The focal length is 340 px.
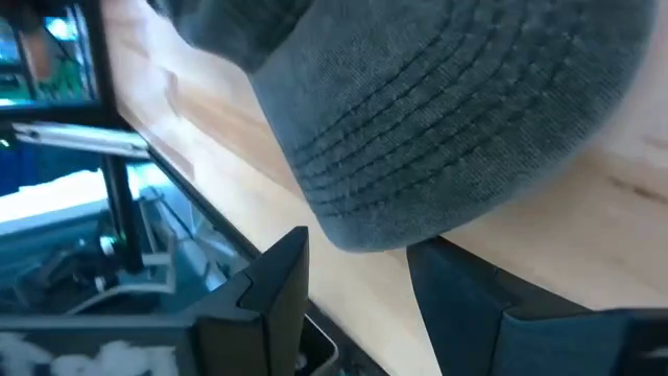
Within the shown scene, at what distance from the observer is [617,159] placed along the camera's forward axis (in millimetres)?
88

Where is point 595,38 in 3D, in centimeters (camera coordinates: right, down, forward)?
(5.9, -3.4, 7.6)

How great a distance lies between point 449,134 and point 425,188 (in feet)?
0.053

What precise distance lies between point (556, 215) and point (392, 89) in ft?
0.206

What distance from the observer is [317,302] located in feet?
0.696

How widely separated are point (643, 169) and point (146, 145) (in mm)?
427

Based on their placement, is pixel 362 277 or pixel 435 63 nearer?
pixel 435 63

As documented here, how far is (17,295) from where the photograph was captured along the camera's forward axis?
17.57 inches

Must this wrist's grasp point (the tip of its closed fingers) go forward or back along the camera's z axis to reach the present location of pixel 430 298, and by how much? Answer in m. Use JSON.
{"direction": "back", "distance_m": 0.020}

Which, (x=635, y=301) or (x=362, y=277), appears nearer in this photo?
(x=635, y=301)

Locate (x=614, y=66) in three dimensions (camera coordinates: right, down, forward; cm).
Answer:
(6.4, -2.8, 7.6)

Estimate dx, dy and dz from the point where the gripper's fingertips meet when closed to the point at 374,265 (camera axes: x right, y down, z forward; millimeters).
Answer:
(10, 19, 57)

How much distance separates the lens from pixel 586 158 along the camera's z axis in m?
0.093

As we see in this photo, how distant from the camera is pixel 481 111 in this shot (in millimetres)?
86

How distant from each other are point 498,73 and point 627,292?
0.072 metres

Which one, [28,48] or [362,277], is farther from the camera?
[28,48]

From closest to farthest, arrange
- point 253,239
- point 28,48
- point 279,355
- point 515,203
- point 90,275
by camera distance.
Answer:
1. point 279,355
2. point 515,203
3. point 253,239
4. point 90,275
5. point 28,48

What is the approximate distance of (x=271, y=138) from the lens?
20.3 cm

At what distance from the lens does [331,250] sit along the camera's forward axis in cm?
18.9

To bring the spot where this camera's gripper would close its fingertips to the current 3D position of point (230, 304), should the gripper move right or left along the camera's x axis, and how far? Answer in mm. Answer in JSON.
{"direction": "left", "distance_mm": 28}

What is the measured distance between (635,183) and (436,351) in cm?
6.7

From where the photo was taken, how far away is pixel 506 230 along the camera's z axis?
0.375 ft

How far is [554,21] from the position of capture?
7.7cm

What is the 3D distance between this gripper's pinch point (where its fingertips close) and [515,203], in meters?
0.051

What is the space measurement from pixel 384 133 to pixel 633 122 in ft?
0.204

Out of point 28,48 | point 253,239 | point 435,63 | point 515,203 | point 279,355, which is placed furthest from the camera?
point 28,48

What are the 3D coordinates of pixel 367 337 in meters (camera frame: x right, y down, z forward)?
(0.019, 0.081, 0.184)
